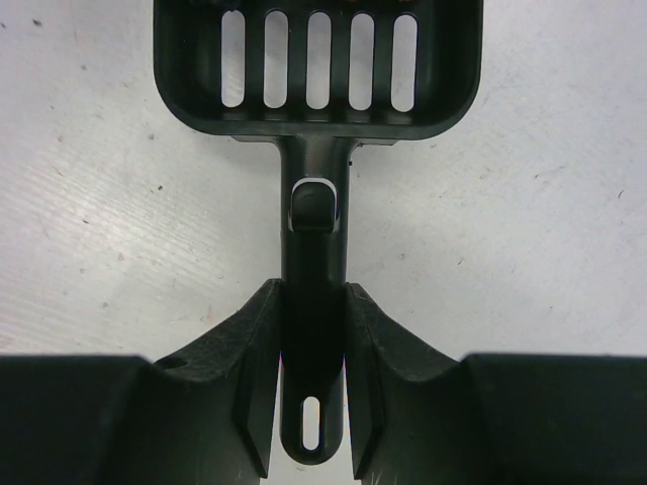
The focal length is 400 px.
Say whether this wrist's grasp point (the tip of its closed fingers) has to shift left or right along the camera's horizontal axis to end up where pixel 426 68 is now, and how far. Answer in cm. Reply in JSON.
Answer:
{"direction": "right", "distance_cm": 4.0}

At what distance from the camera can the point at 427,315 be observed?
0.243 meters

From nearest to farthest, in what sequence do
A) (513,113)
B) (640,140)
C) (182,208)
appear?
1. (182,208)
2. (513,113)
3. (640,140)

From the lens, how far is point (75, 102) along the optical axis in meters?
0.179

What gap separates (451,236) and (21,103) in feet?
0.739

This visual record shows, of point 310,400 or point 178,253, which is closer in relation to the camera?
point 310,400

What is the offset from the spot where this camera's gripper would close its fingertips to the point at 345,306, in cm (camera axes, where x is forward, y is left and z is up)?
(-1.9, -1.1, -0.3)

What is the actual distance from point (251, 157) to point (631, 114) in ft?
0.753

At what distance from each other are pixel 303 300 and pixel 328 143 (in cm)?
5.1

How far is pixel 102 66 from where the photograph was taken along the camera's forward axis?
17.7cm

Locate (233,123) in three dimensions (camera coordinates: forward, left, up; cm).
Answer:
(12.3, 2.7, 3.6)

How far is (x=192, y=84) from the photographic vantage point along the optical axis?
13.5 cm

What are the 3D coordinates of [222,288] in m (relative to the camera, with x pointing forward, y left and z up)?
(0.213, 0.053, -0.025)

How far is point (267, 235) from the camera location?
0.694 feet

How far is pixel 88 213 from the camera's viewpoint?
19.1 centimetres

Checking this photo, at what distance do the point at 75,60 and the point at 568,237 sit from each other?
28.8 cm

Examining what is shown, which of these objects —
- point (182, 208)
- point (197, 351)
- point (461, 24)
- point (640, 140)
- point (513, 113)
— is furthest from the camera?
point (640, 140)

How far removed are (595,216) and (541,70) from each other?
101 mm

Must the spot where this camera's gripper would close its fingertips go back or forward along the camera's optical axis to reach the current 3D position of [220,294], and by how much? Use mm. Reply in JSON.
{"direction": "forward", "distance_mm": 64}

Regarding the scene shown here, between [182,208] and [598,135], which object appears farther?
[598,135]

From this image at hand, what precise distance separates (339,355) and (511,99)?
0.177 metres

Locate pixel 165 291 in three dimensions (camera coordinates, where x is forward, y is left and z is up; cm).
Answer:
(20.7, 8.1, -2.6)

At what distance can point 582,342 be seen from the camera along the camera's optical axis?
27.4 centimetres

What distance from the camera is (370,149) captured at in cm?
21.2

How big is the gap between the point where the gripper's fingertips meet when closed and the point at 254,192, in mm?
77

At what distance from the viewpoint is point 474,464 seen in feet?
0.115

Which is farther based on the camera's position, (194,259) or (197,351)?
(194,259)
